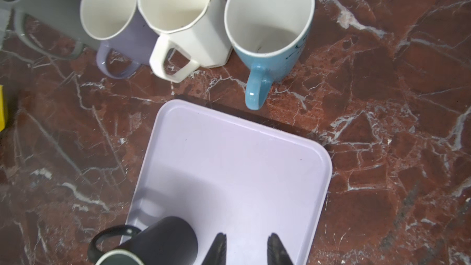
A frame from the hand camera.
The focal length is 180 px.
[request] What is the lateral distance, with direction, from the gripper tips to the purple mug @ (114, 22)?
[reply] 18.2 centimeters left
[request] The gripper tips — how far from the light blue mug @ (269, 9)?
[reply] about 21.4 centimeters
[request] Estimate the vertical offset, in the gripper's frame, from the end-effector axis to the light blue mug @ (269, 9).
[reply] 12.0 centimeters up
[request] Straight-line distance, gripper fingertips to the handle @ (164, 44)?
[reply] about 18.9 centimeters
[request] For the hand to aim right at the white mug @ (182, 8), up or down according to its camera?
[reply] up
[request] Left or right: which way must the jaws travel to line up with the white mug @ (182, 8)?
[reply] left
